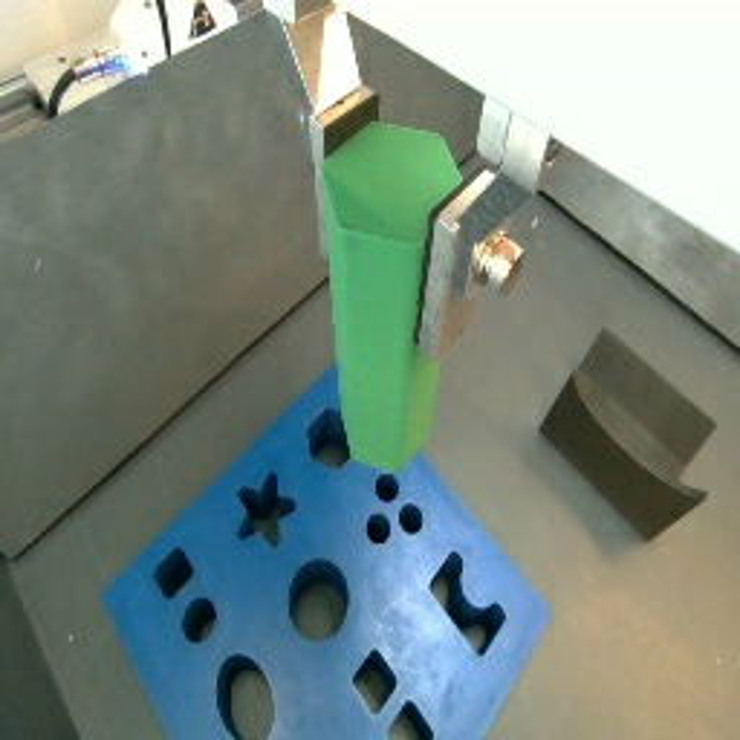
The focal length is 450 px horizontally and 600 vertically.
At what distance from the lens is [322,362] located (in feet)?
1.532

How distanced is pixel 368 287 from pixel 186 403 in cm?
35.8

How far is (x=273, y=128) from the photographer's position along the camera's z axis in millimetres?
445

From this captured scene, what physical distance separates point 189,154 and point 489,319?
1.080 ft

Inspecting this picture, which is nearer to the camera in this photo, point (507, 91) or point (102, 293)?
point (507, 91)

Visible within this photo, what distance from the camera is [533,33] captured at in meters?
0.072

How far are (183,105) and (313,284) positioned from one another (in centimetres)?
19.0

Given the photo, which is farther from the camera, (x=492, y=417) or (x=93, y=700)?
(x=492, y=417)

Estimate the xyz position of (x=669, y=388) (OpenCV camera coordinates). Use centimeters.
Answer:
(29.3, 1.1, 42.6)

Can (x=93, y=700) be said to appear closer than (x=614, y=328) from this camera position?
Yes

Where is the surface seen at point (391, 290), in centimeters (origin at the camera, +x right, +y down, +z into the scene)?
(0.8, -1.7, 12.5)

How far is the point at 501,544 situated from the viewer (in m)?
0.395

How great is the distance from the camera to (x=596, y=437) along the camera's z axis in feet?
1.292

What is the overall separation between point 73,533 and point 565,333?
1.652ft

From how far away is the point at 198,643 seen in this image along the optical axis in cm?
33.6

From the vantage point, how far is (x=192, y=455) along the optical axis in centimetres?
41.6

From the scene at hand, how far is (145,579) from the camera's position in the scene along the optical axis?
0.319 m

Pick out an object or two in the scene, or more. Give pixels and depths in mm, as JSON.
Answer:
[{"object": "blue board", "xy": [276, 622], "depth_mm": 311}]
